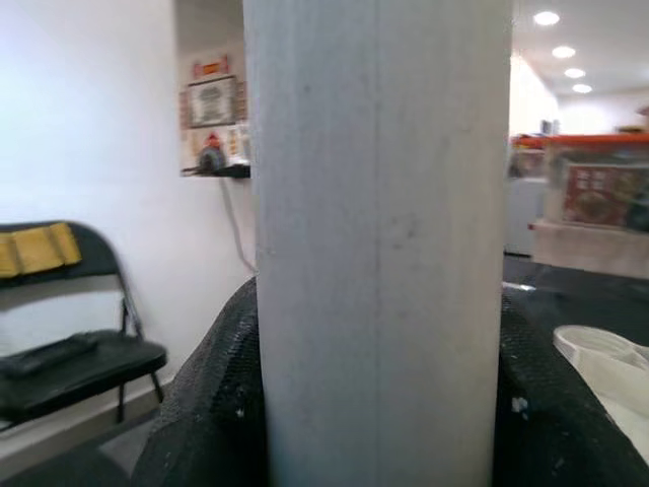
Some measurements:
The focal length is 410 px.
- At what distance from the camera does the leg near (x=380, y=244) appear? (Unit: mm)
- I'd estimate 54 millimeters.
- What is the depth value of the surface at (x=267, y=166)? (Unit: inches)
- It's roughly 2.3 inches from the lens.
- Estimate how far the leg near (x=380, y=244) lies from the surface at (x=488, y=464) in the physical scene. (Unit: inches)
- I get 1.5 inches.
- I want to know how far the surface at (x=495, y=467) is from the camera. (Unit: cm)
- Around 6.2 centimeters.
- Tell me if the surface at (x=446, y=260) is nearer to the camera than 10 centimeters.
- yes
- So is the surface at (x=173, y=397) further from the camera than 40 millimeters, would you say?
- yes
